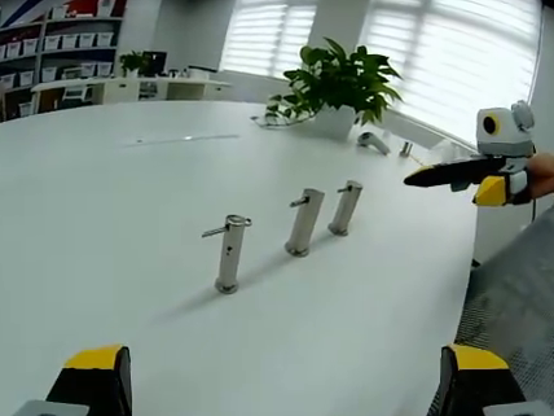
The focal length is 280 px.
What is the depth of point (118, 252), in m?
0.215
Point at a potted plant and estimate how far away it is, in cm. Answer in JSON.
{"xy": [135, 60], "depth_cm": 242.4}
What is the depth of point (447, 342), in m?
0.205
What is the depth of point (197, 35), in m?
3.879
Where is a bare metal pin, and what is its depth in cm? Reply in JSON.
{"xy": [310, 202], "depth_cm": 24.5}
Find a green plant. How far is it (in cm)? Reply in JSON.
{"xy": [335, 79], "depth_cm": 79.4}
